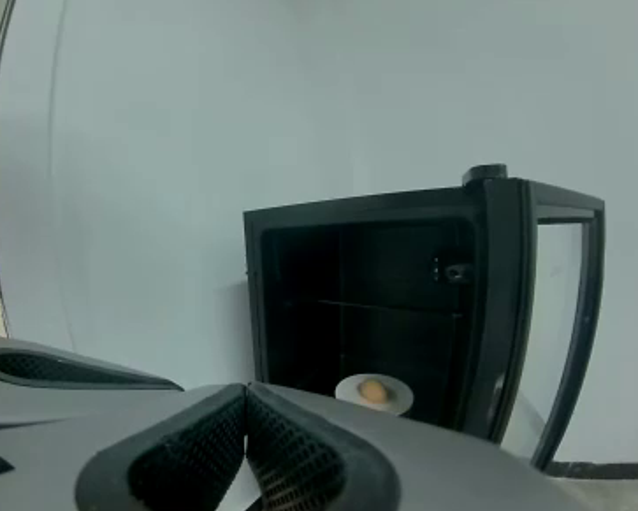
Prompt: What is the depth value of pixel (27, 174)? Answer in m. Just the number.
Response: 0.251

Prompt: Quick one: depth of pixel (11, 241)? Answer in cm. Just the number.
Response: 23.6

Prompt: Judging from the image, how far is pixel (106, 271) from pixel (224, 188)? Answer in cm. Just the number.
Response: 35.4

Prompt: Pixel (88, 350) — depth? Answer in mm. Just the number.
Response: 351

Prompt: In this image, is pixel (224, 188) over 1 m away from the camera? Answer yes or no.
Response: no

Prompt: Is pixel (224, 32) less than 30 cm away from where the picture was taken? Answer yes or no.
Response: no

